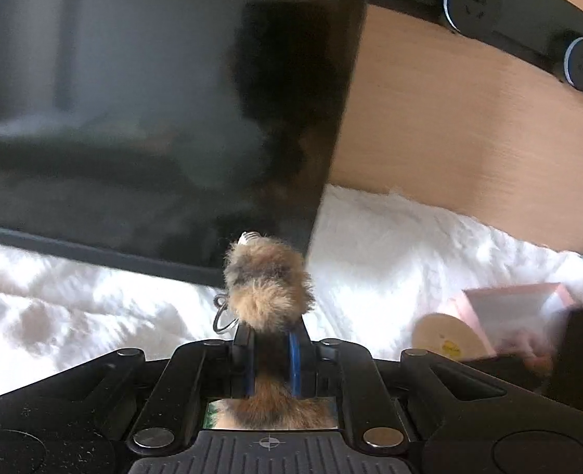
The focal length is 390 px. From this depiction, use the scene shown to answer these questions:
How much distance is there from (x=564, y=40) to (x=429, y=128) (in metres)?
0.189

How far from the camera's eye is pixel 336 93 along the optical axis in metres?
0.231

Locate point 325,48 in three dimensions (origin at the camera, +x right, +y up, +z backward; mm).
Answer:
(22, 114, -216)

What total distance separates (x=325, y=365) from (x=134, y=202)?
21.5cm

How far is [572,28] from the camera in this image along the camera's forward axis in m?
0.285

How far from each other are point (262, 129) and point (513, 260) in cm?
40.9

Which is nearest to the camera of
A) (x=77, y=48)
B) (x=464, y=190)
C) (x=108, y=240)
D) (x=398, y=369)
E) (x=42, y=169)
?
(x=398, y=369)

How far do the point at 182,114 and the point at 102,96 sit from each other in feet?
0.191

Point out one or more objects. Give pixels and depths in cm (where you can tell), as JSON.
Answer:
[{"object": "brown-and-tan furry tail charm", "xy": [267, 288], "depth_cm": 13.5}, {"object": "black flat screen", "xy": [111, 69], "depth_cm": 21.5}, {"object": "small metal ring", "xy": [223, 319]}, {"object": "open pink cardboard box", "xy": [512, 309], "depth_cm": 43.5}, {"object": "wooden wall panel", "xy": [449, 122], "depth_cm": 37.9}]

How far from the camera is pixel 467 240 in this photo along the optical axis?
1.465ft

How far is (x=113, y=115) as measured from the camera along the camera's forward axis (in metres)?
0.231

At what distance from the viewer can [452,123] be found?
380 millimetres

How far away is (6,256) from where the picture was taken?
30.5cm

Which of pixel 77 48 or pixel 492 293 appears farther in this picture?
pixel 492 293

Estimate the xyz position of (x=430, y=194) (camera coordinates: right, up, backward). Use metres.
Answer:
(0.162, 0.049, -0.432)

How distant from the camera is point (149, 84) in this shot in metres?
0.222

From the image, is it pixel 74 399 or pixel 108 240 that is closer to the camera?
pixel 74 399

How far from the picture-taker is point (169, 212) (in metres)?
0.273
